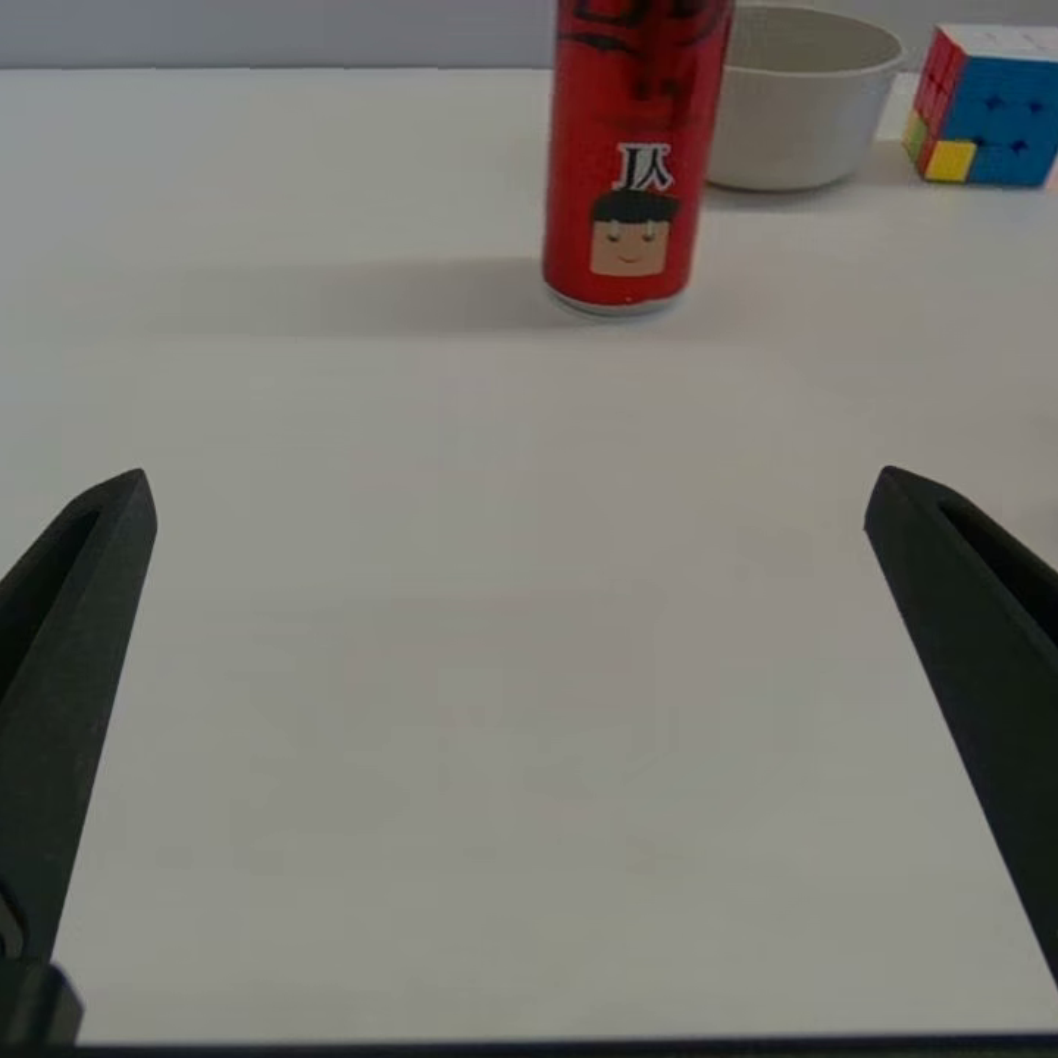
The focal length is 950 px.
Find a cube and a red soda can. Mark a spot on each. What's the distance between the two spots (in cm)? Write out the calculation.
Cube: pixel (1002, 85), depth ≈ 41.4 cm
Red soda can: pixel (637, 46), depth ≈ 29.5 cm
Offset across the image ≈ 19.1 cm
Depth offset = 41.4 - 29.5 = 11.9 cm
Total distance = √(offset across the image² + depth offset²) = √(19.1² + 11.9²) = 22.5 cm
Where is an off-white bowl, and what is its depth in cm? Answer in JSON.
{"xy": [832, 46], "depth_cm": 45.8}
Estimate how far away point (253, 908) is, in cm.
18.7
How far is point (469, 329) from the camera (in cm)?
35.3
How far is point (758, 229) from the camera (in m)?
0.416
